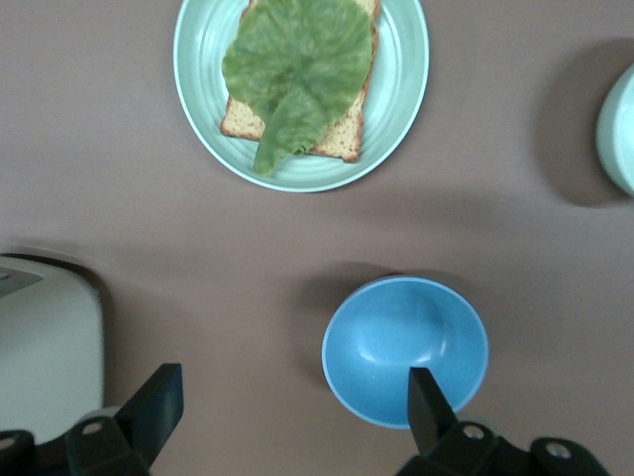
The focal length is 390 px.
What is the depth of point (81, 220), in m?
0.36
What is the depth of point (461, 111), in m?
0.32
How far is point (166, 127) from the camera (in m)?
0.34
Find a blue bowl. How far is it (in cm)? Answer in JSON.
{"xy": [401, 322], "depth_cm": 36.0}
